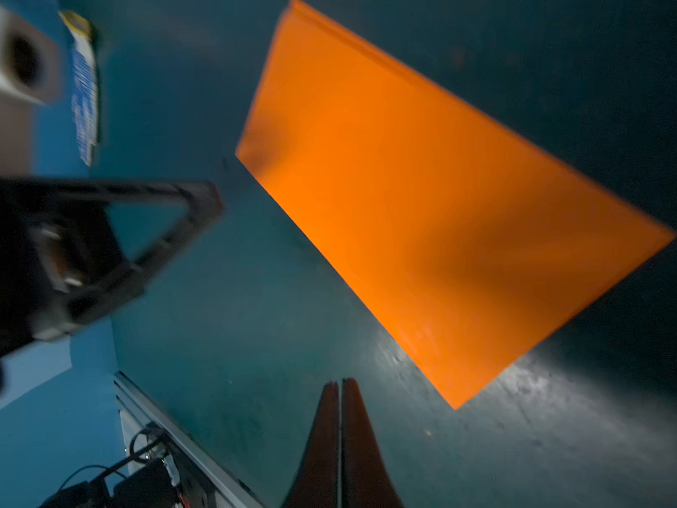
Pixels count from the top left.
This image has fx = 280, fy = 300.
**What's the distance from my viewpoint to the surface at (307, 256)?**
About 7.2 in

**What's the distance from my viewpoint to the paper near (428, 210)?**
About 5.1 in

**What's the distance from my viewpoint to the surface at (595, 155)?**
About 3.7 in

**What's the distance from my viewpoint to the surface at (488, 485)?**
About 5.3 in

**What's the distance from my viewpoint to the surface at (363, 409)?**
About 3.2 in

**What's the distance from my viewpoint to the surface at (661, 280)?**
About 3.5 in

